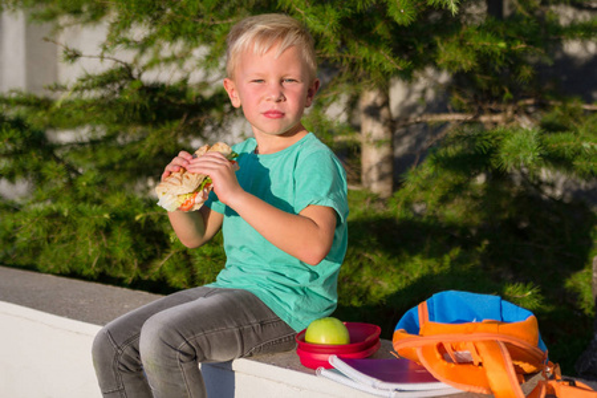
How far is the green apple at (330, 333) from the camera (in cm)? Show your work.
Edges: (304, 333), (349, 333)
Real size ~ 7.1 cm
Size in the image = 349 - 304 = 45 px
Focal length ~ 1360 px
Distance from the camera = focal length * real size / size in the image = 1360 * 7.1 / 45 = 214.6 cm
